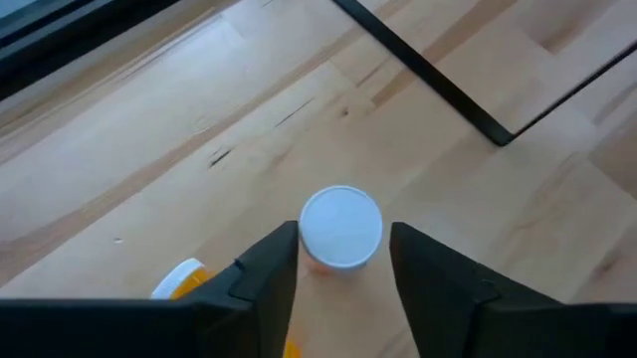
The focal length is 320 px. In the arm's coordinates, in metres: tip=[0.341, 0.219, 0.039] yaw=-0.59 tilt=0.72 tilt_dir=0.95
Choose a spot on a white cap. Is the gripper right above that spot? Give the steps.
White cap: pixel (310, 234)
Spot straight below the gripper: (350, 237)
Gap right in the image ~ -0.014 m
Gap up in the image ~ -0.002 m
Image right, in the arm's axes = (cos(yaw), sin(yaw)) = (cos(-0.59), sin(-0.59)) = (0.831, -0.556)
Image up, in the arm's axes = (-sin(yaw), cos(yaw)) = (0.556, 0.831)
Move = gap right * image right + gap up * image up = -0.014 * (0.831, -0.556) + (-0.002) * (0.556, 0.831) = (-0.013, 0.006) m
New position = tip + move = (0.341, 0.219) + (-0.013, 0.006) = (0.328, 0.225) m
Length of the move = sqrt((-0.013)**2 + 0.006**2) = 0.014 m
Lined up (within 0.02 m)? 0.014 < 0.02, so yes
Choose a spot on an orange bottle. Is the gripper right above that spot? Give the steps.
Orange bottle: pixel (179, 278)
Spot straight below the gripper: (350, 237)
Gap right in the image ~ -0.068 m
Gap up in the image ~ -0.012 m
Image right, in the arm's axes = (cos(yaw), sin(yaw)) = (cos(-0.59), sin(-0.59)) = (0.831, -0.556)
Image up, in the arm's axes = (-sin(yaw), cos(yaw)) = (0.556, 0.831)
Move = gap right * image right + gap up * image up = -0.068 * (0.831, -0.556) + (-0.012) * (0.556, 0.831) = (-0.063, 0.028) m
New position = tip + move = (0.341, 0.219) + (-0.063, 0.028) = (0.278, 0.247) m
Length of the move = sqrt((-0.063)**2 + 0.028**2) = 0.069 m
Lined up (within 0.02 m)? 0.069 >= 0.02, so no
